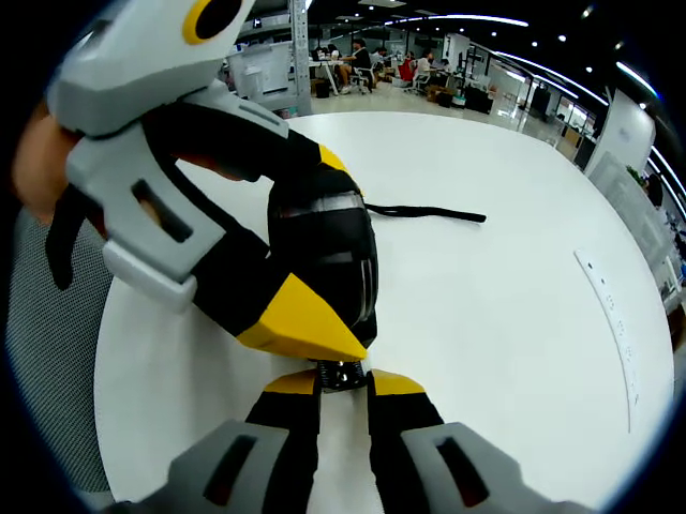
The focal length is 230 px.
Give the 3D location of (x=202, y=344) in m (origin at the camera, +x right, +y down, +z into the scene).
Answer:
(-0.101, 0.056, 0.128)

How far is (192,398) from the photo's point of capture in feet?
0.340

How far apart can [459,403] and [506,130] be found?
0.759 meters

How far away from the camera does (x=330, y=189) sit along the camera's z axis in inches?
3.55

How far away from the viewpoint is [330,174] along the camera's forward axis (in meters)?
0.097

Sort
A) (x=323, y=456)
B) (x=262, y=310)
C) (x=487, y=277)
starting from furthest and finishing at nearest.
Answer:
(x=487, y=277) → (x=323, y=456) → (x=262, y=310)

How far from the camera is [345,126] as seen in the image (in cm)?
34.8

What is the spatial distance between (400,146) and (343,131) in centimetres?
10.4

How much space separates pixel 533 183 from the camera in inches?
10.70

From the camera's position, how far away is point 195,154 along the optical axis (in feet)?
0.301

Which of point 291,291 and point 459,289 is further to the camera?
point 459,289

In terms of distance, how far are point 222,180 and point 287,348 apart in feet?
0.884

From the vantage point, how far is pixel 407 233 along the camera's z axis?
0.189 m

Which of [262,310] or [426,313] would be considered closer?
[262,310]

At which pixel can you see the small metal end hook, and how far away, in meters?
[341, 373], 0.109 meters

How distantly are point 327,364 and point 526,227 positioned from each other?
259mm

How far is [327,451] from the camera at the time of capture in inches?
3.68

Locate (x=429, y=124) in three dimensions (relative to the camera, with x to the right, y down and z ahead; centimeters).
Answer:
(17.3, -29.0, 38.2)
